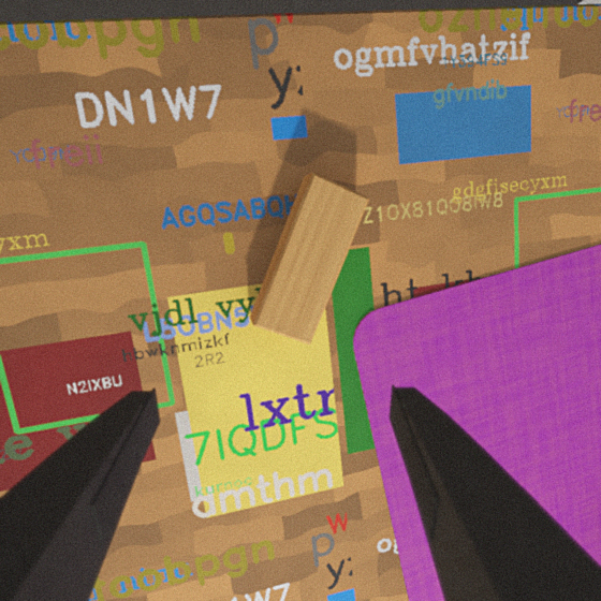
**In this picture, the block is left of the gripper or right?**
Right.

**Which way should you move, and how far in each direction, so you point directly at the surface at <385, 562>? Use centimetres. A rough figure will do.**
6 cm right, 17 cm down.

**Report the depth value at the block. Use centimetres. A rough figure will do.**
Around 19 cm.

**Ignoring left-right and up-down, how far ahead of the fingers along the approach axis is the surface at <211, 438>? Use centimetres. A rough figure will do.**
Around 8 cm.

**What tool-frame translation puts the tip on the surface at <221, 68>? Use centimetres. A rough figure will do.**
3 cm left, 9 cm up, 12 cm forward.

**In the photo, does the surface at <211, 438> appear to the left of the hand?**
Yes.

